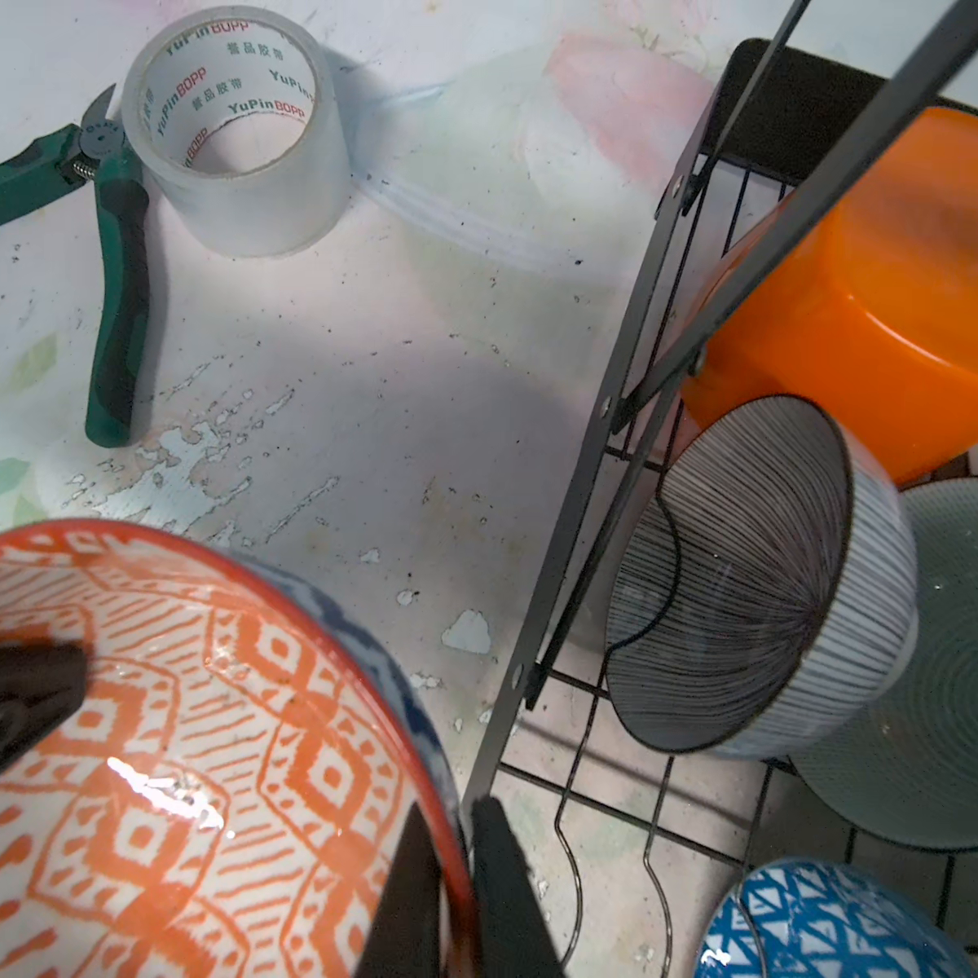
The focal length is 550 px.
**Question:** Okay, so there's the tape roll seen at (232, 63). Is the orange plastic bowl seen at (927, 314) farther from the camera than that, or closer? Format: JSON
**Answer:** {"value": "closer"}

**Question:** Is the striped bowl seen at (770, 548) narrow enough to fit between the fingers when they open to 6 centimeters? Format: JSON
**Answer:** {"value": false}

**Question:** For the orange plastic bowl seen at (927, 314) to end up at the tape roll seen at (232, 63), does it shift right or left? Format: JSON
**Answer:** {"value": "left"}

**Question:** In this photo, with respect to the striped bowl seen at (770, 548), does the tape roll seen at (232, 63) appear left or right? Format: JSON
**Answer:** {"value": "left"}

